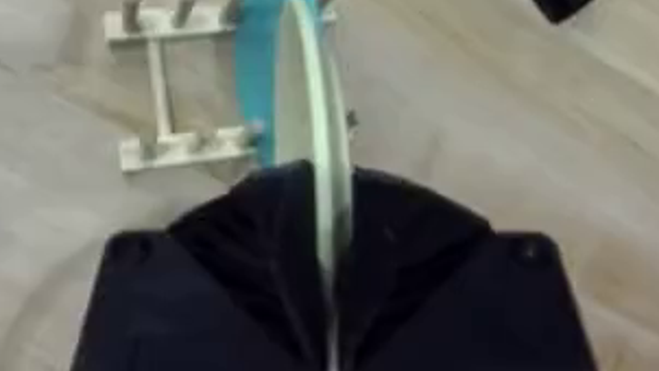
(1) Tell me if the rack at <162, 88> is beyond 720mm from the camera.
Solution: No
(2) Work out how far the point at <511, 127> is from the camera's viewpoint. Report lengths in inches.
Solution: 19.0in
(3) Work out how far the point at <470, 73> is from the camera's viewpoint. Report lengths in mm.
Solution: 477mm
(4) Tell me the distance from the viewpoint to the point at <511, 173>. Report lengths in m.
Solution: 0.480m
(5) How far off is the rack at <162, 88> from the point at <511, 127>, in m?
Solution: 0.208m
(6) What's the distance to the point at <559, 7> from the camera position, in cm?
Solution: 48.2cm
